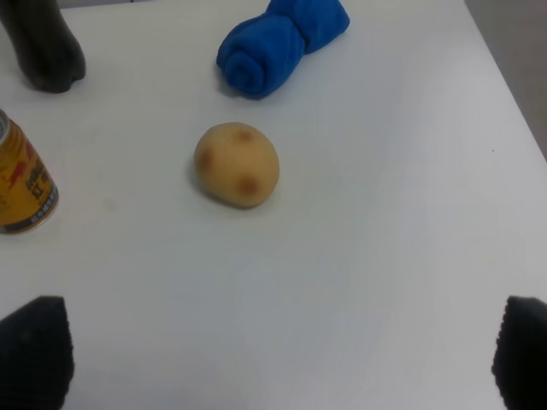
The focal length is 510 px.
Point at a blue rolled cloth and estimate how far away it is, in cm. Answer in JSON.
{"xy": [278, 42], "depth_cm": 49.2}
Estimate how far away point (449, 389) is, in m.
0.350
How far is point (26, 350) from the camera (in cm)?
9.8
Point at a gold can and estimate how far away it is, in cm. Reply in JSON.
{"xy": [21, 184], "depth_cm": 39.4}
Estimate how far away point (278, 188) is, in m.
0.453
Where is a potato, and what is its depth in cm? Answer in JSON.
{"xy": [238, 165], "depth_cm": 40.7}
